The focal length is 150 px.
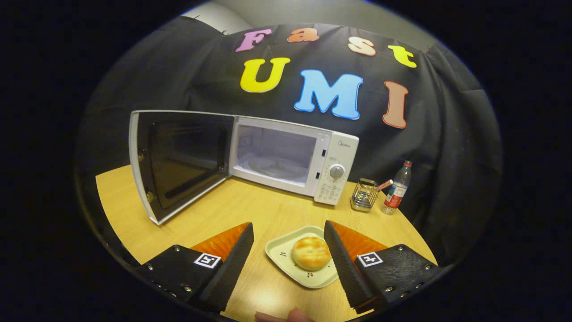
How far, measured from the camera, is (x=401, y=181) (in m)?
0.372

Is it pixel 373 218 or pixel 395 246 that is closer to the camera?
pixel 395 246

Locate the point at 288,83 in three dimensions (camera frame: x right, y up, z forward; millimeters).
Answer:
(-14, 523, 681)

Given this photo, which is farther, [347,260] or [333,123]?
[333,123]

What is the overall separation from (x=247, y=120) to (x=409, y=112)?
780 mm

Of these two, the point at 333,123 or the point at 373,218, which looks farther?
the point at 333,123

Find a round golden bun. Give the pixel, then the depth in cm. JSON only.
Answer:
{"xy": [311, 253], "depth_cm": 19.7}

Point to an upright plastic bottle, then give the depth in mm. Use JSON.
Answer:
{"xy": [397, 188], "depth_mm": 380}

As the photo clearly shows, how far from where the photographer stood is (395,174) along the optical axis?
0.616 m

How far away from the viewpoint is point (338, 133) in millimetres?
363

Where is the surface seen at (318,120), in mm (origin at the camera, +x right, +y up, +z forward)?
(141, 264, 688)

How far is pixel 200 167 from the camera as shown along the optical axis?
0.358m

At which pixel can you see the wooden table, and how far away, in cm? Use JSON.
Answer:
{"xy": [250, 210], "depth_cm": 35.5}

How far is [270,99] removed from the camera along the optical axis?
0.727 meters

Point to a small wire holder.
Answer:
[364, 195]

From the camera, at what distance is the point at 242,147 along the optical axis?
1.576 ft

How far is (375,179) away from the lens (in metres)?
0.655

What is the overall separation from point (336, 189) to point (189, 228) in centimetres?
39.6

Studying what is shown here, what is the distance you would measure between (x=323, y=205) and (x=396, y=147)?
523 millimetres

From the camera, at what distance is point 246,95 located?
751mm

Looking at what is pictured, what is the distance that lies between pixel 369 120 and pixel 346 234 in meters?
0.687

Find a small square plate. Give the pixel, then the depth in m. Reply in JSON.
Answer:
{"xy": [280, 250], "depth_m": 0.234}
